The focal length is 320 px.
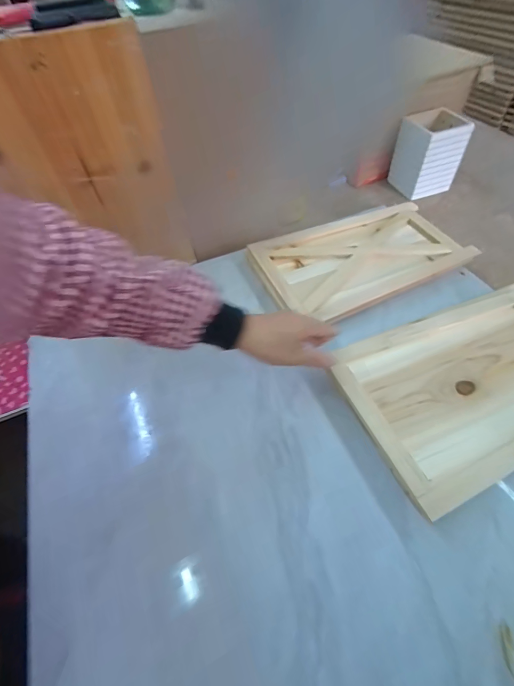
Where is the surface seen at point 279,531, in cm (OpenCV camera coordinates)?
(2.6, 22.5, 38.8)

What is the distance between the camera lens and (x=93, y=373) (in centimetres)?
52.1

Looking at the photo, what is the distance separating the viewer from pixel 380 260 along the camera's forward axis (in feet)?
2.003

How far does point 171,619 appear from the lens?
343mm

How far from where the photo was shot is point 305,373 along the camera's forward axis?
1.574 ft

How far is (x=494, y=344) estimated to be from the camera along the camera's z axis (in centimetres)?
48.6

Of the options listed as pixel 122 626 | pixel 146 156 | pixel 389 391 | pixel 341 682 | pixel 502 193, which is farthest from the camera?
pixel 502 193

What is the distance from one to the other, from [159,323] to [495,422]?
0.426m

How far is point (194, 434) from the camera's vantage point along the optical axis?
0.464 m

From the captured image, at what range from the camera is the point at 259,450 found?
1.464 ft

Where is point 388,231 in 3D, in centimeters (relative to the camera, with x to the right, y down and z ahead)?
(26.8, -22.7, 65.9)

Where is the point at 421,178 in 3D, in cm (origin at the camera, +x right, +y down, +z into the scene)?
(38.0, -37.9, 75.0)

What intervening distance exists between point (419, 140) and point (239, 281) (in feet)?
1.648

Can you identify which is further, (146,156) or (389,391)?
(146,156)

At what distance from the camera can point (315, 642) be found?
1.063ft

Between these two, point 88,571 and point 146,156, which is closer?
point 88,571

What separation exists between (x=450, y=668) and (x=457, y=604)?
5.4 cm

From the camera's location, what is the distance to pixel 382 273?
588 millimetres

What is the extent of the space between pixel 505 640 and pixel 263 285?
55.0 centimetres

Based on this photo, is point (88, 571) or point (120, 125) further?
point (120, 125)

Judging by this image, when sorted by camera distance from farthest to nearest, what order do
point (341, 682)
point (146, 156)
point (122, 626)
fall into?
point (146, 156)
point (122, 626)
point (341, 682)

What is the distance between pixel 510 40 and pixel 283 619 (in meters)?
1.659

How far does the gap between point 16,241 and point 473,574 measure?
533mm
